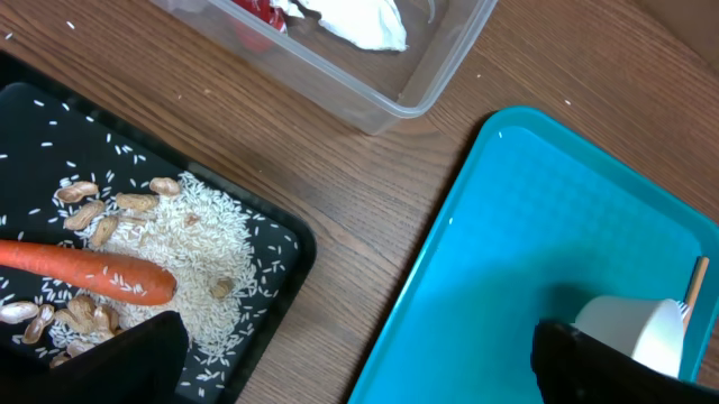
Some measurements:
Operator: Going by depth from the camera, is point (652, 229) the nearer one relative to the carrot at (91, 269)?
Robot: Nope
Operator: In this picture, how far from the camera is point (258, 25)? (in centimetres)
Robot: 21.8
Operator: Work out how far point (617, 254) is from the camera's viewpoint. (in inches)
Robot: 14.2
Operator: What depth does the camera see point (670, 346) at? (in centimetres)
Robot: 26.9
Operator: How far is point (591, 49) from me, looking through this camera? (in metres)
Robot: 0.377
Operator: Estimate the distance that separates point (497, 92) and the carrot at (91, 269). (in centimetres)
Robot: 36.8
